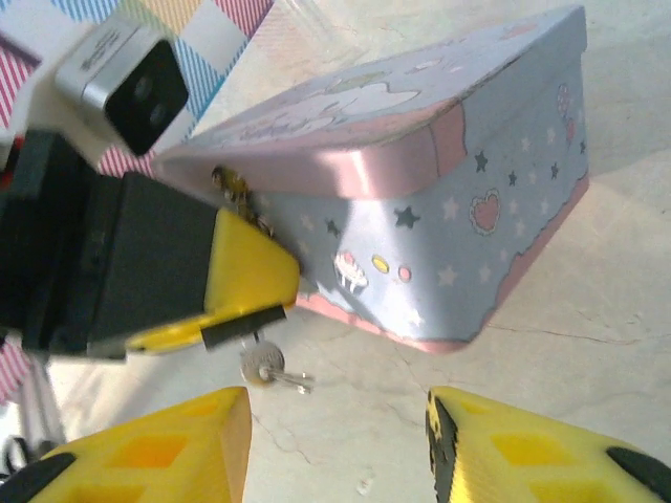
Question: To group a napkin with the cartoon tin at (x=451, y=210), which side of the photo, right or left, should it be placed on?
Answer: right

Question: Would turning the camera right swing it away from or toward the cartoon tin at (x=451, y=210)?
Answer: toward

